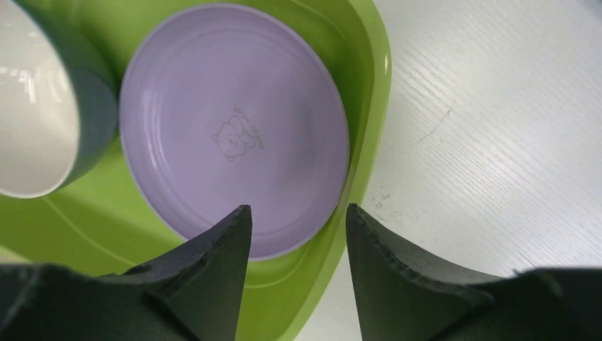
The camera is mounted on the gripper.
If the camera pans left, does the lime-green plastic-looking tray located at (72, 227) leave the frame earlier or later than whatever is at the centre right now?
later

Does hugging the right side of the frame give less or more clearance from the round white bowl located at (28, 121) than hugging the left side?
more

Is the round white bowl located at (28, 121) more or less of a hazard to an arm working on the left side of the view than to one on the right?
more

